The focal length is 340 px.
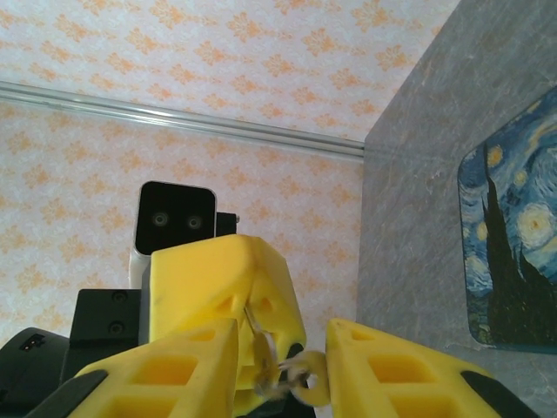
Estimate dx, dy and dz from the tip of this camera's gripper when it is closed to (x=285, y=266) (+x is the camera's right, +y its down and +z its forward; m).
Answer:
(0.001, -0.014, 0.027)

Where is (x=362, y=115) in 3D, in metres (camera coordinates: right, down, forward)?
(0.171, -0.192, 0.721)

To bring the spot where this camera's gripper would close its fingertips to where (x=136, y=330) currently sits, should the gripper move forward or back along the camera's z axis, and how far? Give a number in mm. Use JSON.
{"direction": "forward", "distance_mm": 50}

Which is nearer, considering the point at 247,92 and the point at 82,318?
the point at 82,318

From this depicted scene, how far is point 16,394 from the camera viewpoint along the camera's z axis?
0.173m

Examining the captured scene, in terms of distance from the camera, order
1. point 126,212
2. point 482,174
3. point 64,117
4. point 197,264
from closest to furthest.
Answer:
point 197,264, point 482,174, point 126,212, point 64,117

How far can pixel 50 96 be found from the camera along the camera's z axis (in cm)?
77.7

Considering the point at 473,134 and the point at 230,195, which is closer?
the point at 473,134

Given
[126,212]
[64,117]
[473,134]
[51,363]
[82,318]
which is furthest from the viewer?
[64,117]

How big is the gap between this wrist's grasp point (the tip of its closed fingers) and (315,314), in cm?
65.2

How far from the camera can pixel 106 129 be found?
0.793 meters

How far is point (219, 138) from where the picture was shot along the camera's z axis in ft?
2.681

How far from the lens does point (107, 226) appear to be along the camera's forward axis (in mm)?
728

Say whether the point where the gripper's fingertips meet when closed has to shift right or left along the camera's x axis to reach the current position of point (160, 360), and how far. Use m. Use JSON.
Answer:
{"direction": "left", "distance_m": 0.026}

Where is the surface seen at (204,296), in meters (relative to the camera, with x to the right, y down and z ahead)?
(-0.022, 0.026, 0.097)

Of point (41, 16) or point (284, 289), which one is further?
point (41, 16)

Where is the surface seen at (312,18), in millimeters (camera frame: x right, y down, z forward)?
(47, -284, 513)

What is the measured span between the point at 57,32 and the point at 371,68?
1.859ft

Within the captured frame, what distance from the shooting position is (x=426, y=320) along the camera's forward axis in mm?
398

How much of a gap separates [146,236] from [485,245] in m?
0.198

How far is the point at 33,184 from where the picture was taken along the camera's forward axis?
0.740 metres

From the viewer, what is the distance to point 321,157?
0.829m

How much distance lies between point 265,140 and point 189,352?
0.767 m

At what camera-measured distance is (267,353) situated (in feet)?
0.343

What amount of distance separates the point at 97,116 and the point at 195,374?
0.884 metres

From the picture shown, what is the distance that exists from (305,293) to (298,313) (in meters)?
0.636

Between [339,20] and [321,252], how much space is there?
0.455m
